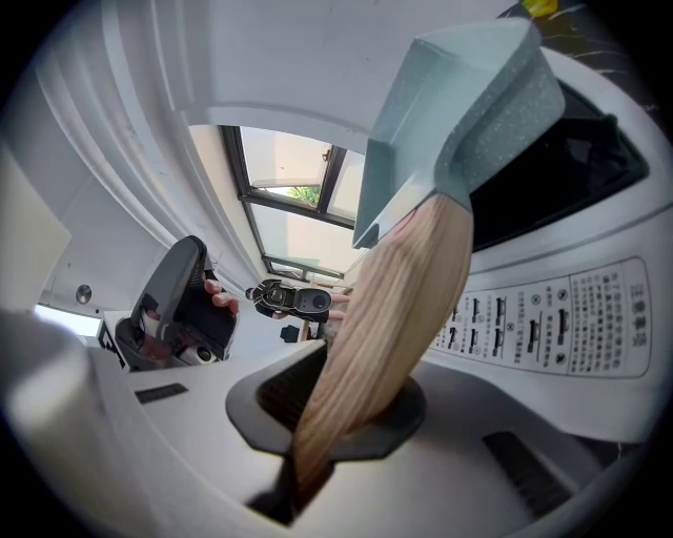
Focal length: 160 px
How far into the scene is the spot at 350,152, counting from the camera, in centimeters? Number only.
99.4
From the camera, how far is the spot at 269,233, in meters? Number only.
2.207
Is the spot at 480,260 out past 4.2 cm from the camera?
Yes.
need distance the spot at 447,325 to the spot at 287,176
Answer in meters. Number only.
1.699
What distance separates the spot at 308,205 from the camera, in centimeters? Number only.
157.0
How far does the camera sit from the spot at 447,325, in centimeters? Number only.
9.1
